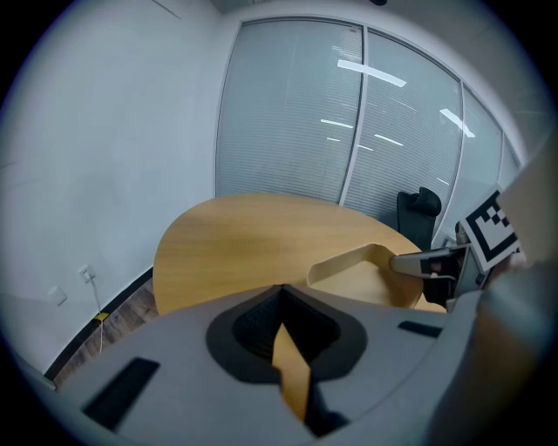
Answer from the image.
The estimated depth of the point at (281, 153) from the camera is 85.2 cm.
The point at (316, 141) and the point at (281, 153) sit about 25.7 cm from each other.
Out of the point at (244, 128) and the point at (336, 225), closest to the camera is the point at (336, 225).
In camera coordinates, the point at (316, 141) has a depth of 78.2 cm.
The picture puts the point at (341, 194) at a depth of 88.3 cm.
The point at (341, 194) lies at a distance from the point at (322, 156) of about 30.2 cm.
